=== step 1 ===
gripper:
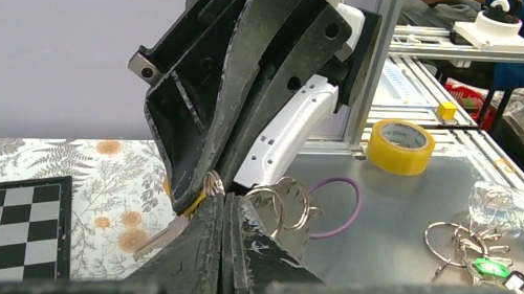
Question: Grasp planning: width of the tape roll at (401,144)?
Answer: 10.1 cm.

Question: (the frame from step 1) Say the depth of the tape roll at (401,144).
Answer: 79.0 cm.

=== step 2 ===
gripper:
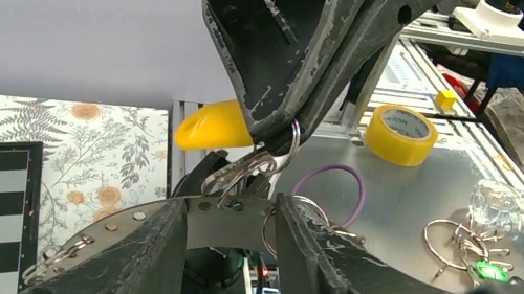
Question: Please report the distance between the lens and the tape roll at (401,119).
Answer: 74.1 cm.

